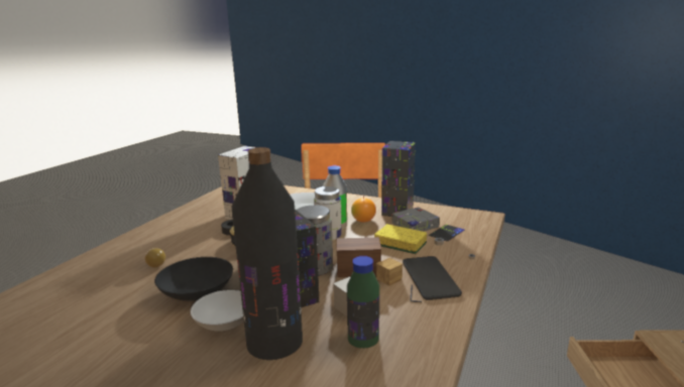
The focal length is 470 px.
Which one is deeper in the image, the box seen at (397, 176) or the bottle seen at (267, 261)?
box
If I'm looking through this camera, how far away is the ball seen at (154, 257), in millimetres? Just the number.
974
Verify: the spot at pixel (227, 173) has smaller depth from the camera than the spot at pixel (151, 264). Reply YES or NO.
NO
